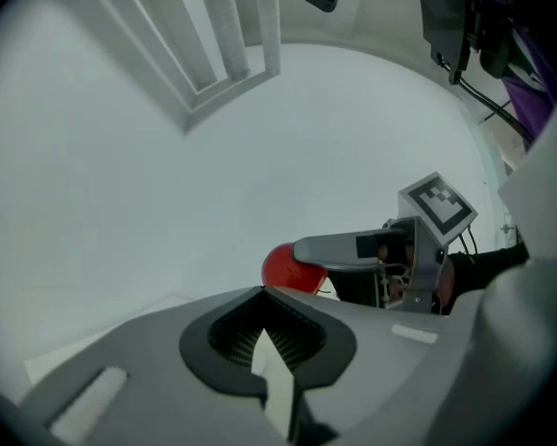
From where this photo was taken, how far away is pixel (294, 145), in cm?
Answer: approximately 57.5 centimetres
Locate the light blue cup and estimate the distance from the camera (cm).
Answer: no light blue cup in this image
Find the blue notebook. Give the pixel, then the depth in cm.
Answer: not in view
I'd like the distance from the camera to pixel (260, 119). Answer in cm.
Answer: approximately 59.2 centimetres
